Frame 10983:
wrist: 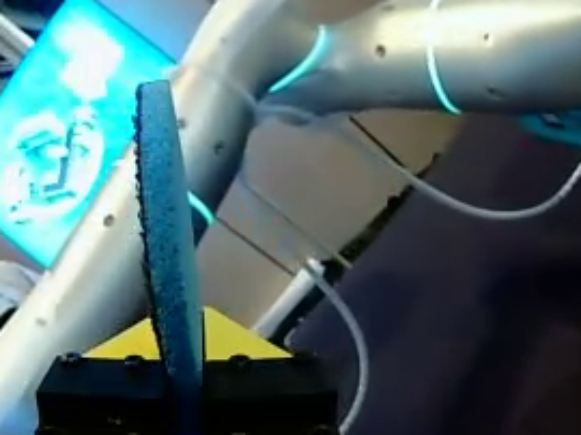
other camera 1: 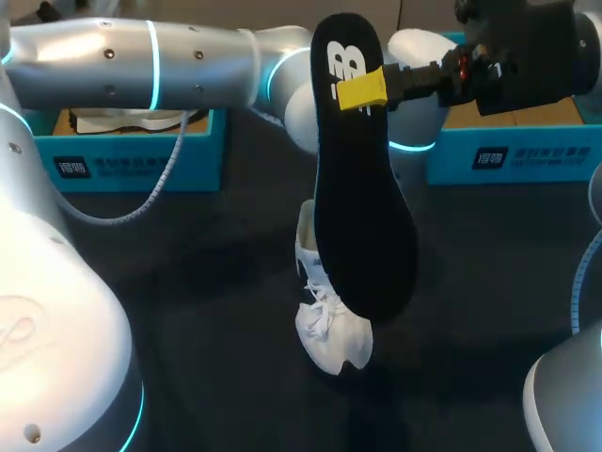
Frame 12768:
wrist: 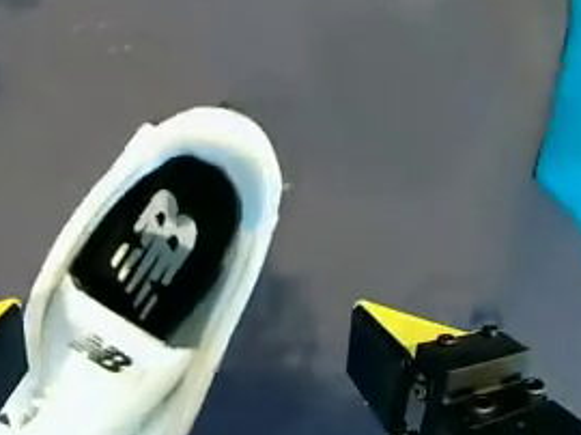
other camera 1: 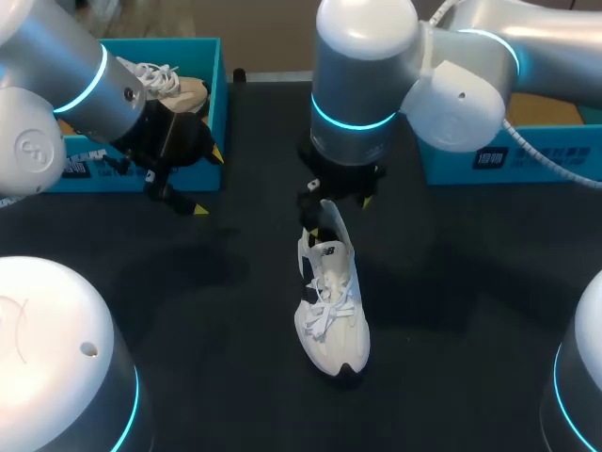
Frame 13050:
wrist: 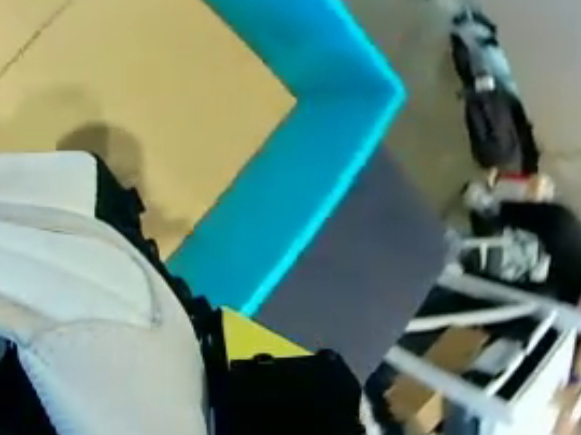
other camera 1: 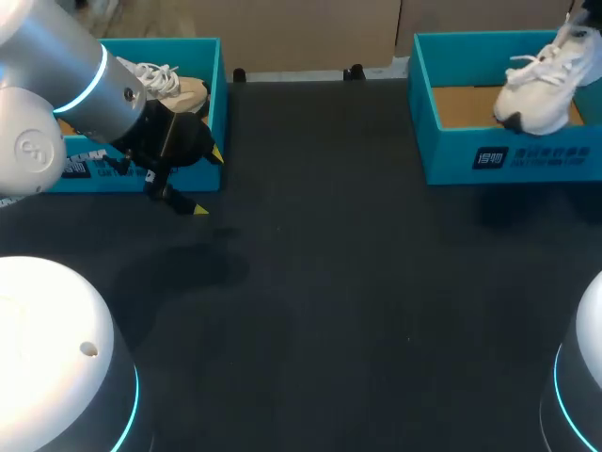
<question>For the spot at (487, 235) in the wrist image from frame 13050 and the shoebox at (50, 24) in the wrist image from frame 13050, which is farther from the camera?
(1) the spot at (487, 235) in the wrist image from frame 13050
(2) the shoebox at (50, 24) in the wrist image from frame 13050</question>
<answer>1</answer>
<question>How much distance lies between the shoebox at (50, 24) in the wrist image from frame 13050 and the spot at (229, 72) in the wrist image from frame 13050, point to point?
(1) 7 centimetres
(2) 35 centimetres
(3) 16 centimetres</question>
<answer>3</answer>
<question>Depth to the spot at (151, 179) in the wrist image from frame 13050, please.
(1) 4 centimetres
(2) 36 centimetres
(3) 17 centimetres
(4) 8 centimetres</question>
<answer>2</answer>
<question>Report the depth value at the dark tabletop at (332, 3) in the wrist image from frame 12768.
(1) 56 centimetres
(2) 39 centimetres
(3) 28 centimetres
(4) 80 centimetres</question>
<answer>3</answer>
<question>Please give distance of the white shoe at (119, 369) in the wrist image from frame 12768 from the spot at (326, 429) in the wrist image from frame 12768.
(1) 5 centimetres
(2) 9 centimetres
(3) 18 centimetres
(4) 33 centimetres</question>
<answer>3</answer>
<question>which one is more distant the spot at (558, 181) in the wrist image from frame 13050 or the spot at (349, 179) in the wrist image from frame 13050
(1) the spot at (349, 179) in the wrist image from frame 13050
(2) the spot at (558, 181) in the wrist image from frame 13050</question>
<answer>2</answer>
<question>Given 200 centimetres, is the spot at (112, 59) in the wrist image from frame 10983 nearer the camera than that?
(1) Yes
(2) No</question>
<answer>1</answer>
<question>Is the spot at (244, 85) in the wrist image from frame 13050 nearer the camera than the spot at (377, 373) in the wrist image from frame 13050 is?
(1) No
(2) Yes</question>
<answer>2</answer>
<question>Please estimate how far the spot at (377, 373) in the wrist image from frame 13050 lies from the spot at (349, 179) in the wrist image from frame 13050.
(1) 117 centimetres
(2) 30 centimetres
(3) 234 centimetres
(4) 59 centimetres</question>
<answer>1</answer>
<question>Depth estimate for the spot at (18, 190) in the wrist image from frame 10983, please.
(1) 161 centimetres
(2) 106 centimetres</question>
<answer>1</answer>
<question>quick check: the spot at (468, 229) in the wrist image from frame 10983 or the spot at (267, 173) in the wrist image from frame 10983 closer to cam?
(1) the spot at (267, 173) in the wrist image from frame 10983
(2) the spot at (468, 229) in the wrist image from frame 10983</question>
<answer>2</answer>
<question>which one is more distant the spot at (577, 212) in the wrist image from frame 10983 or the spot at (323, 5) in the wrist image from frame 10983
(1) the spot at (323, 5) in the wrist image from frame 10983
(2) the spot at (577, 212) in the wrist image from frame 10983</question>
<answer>1</answer>
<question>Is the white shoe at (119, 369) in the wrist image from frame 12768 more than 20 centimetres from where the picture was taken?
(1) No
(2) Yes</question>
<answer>1</answer>
